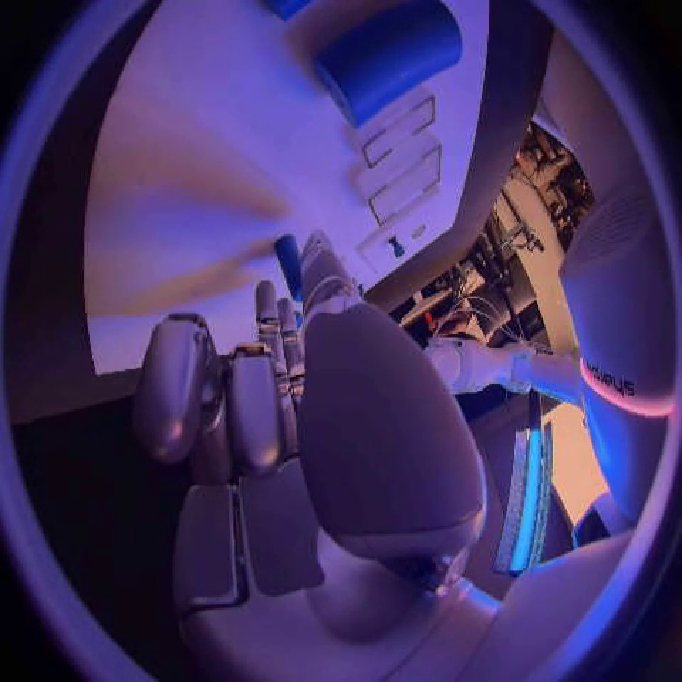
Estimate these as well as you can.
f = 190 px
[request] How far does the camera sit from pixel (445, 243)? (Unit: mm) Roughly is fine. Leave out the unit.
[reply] 364
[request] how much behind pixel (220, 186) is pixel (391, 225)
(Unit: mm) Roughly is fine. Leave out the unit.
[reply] 112
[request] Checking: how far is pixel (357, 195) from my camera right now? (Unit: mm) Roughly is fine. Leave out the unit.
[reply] 137
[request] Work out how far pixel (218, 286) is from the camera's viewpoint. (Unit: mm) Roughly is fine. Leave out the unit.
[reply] 135
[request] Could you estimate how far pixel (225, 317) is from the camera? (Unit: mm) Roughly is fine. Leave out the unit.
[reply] 175
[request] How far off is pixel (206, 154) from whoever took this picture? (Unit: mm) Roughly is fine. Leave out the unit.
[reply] 60
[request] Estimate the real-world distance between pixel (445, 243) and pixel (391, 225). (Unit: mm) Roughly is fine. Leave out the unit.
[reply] 262
